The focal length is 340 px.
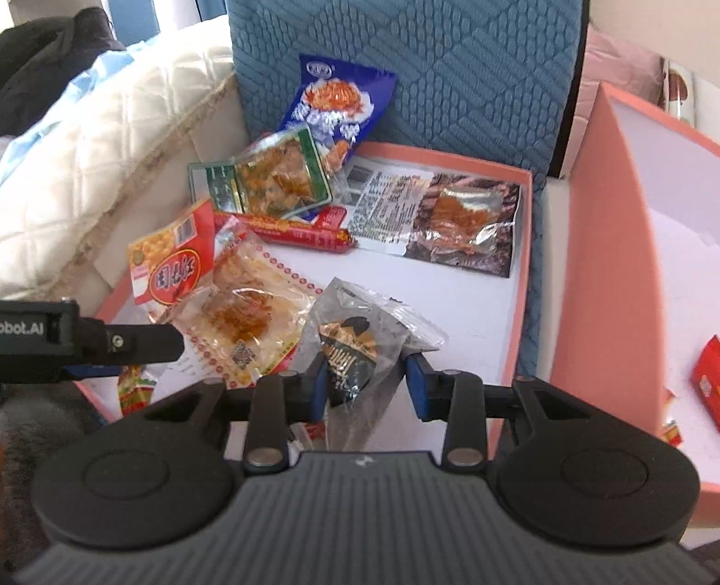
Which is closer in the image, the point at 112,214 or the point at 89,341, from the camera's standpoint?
the point at 89,341

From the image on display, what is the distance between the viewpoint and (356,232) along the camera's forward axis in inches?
11.74

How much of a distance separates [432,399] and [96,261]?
28.0cm

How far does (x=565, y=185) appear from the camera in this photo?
30.0 cm

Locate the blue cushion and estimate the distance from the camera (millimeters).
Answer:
(452, 71), 257 millimeters

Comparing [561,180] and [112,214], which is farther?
[561,180]

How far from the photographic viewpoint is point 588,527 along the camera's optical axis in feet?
0.113

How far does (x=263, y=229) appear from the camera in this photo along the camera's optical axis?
0.945ft

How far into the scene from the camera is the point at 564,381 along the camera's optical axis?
0.526ft

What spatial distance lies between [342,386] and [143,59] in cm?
58.9

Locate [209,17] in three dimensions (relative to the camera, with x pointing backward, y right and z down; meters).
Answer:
(-1.465, -0.974, -1.723)

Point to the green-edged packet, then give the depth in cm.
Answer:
[263,176], 31.7 cm

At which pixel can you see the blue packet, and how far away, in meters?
(337, 103), 0.320 meters

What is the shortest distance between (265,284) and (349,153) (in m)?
0.157

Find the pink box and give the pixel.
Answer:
[521, 249]

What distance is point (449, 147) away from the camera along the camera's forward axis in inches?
12.56

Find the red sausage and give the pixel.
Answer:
(300, 231)

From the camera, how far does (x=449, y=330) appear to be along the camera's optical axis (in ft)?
0.769

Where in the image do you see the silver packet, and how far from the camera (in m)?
(355, 333), 0.132 m

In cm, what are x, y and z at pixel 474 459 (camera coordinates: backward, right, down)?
(-5.6, 2.1, 3.1)

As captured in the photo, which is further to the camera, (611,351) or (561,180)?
(561,180)

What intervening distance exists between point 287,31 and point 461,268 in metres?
0.297

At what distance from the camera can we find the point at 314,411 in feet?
0.291
